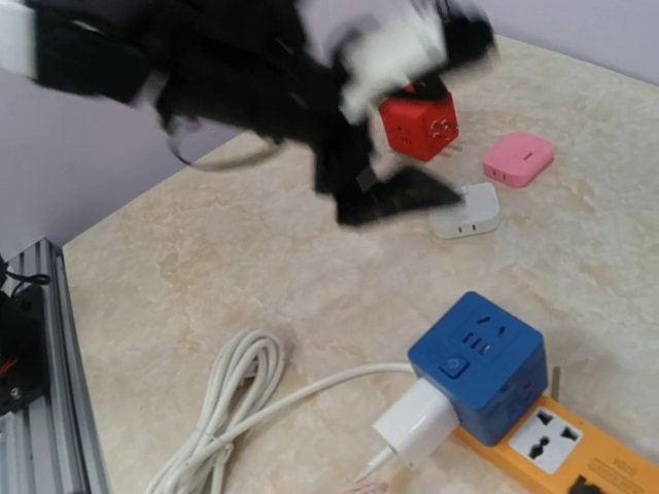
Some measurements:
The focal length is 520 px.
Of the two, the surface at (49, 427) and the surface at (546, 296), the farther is the surface at (49, 427).
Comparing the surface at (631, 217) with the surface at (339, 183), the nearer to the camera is the surface at (339, 183).
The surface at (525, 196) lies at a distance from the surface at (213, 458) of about 365 mm.
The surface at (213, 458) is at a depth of 374 mm.
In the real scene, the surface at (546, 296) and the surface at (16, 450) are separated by 512 mm, point to point.
